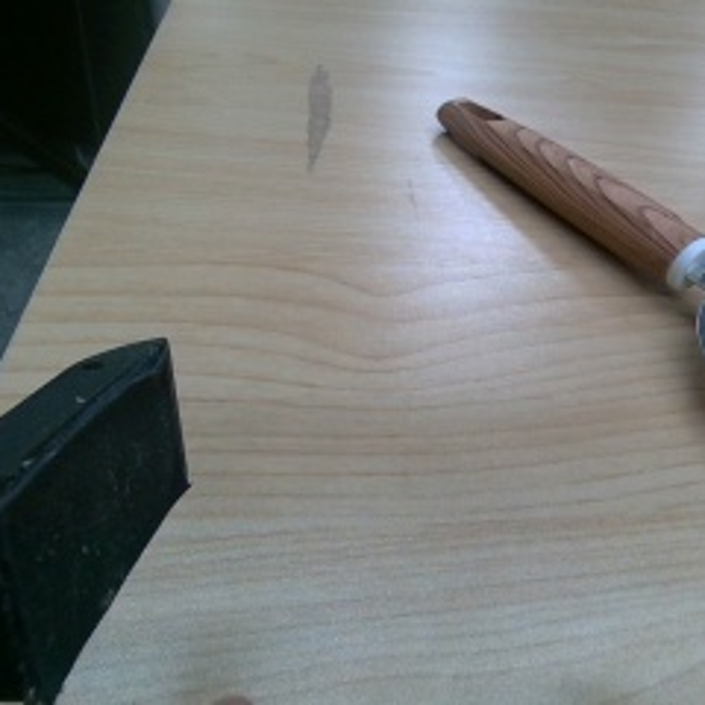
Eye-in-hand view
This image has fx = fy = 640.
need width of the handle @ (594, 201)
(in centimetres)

2cm

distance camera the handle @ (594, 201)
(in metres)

The camera is 0.20m from the handle @ (594, 201).

